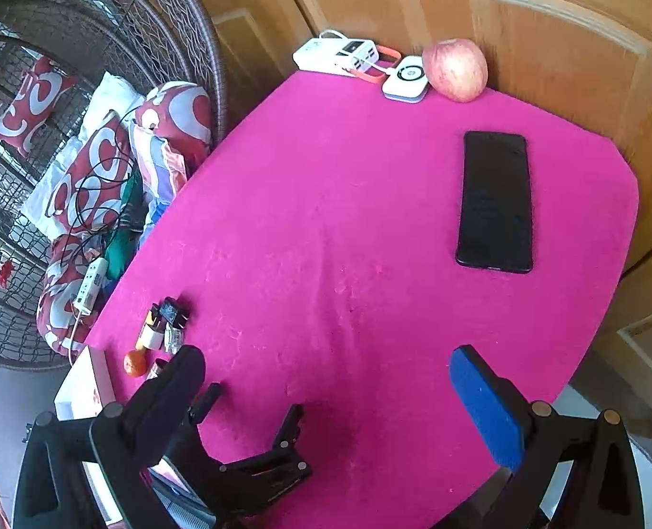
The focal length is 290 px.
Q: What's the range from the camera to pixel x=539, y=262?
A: 21.6 centimetres
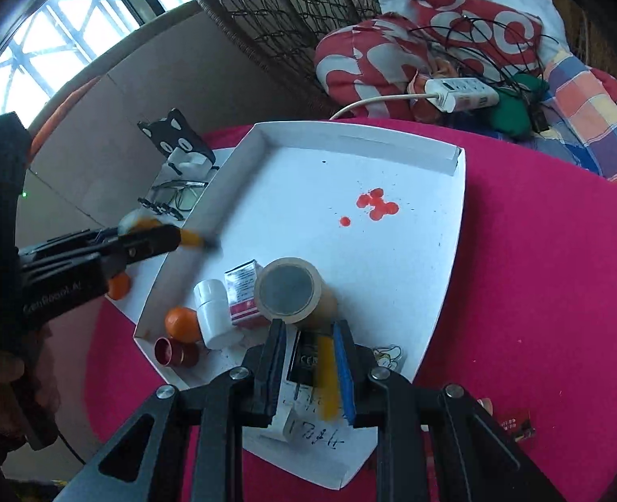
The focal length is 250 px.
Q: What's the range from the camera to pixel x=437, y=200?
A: 21.4 centimetres
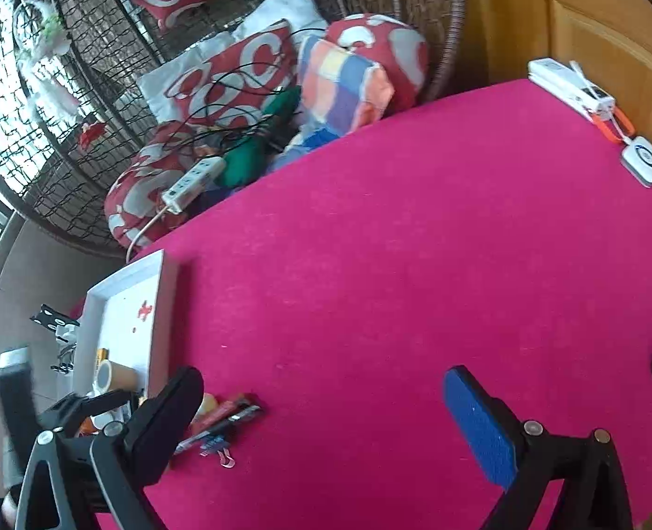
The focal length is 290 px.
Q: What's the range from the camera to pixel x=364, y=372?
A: 23.0 centimetres
